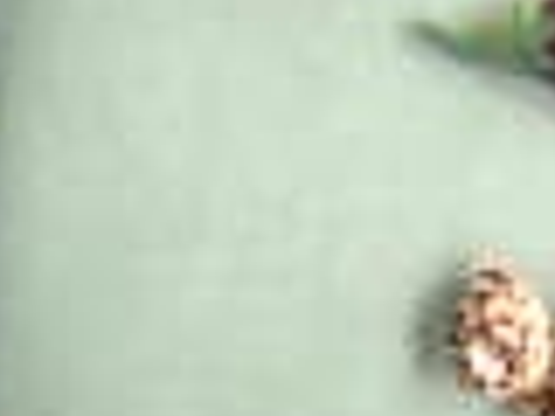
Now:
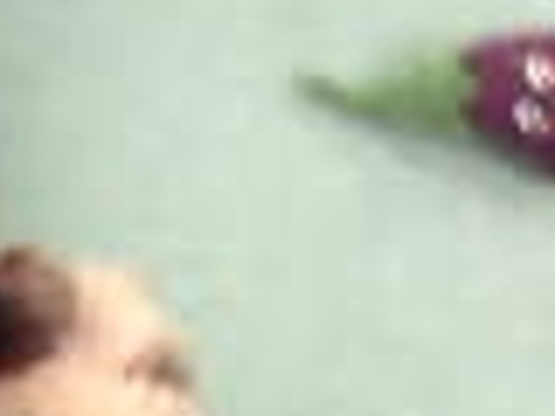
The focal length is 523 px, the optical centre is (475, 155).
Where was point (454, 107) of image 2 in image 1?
[538, 44]
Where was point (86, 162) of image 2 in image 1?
[225, 96]
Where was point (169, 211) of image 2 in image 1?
[305, 135]
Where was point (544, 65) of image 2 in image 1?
out of view
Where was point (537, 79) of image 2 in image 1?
out of view
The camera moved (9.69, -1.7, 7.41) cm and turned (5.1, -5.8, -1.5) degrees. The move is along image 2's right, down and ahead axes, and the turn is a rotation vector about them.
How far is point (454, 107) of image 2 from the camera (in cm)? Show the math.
In image 1: (538, 44)
Lens distortion: small
Corrected for the turn = (538, 44) rotated by (-5.1, 5.8, 1.5) degrees = (594, 93)
Parallax in x = 594 − 454 = 140 px
Pixels from centre = 594 − 475 = 119 px
Depth = (focal length × move right − pixels from centre × move ahead) ÷ parallax = (523 × 9.69 − 119 × 7.41) ÷ 140 = (5067.87 − 881.79) ÷ 140 = 4186.08 ÷ 140 = 29.9 cm
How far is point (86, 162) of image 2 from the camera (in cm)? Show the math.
In image 1: (225, 96)
Lens distortion: too large to triangulate
Depth ≈ 25.7 cm
